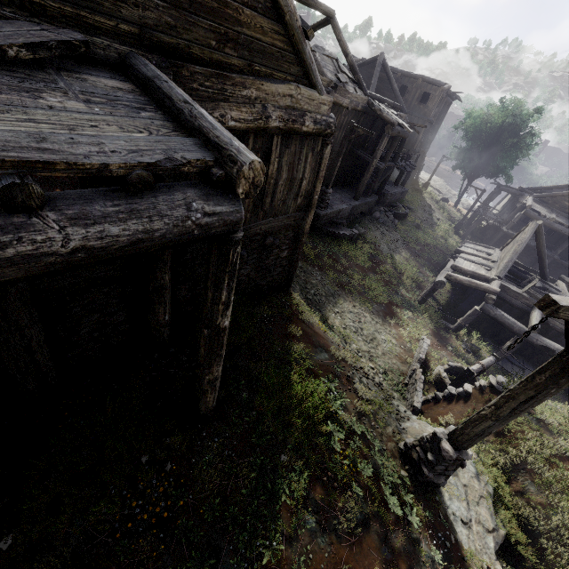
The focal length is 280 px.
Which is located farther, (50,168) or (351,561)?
(351,561)

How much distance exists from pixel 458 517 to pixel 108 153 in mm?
8221

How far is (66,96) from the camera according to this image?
8.32 ft

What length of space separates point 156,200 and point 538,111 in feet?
159

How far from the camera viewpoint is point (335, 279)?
14.7 m

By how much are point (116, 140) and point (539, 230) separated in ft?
77.5

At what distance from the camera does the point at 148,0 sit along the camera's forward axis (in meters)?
3.31

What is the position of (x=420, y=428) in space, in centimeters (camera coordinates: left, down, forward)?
(-340, 358, 709)

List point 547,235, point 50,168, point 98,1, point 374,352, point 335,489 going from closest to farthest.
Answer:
point 50,168 → point 98,1 → point 335,489 → point 374,352 → point 547,235

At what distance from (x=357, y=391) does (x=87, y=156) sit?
7.03 metres

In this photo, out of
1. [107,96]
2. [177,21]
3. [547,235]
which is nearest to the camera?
[107,96]

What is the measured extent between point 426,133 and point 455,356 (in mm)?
26392

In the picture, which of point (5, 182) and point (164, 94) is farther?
point (164, 94)

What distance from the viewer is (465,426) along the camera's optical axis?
17.0 ft

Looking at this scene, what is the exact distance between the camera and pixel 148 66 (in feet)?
10.9

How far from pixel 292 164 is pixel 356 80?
15.5 meters

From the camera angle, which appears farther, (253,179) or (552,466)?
(552,466)

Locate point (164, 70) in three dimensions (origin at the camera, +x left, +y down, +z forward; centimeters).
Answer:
(159, -282, 375)

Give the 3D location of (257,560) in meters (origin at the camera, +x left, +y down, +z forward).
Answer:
(0.41, 4.13, 4.25)

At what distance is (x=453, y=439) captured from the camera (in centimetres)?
535

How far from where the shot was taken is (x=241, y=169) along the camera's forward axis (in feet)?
9.14

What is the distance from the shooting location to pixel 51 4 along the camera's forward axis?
285cm

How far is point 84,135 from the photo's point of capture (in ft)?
7.32
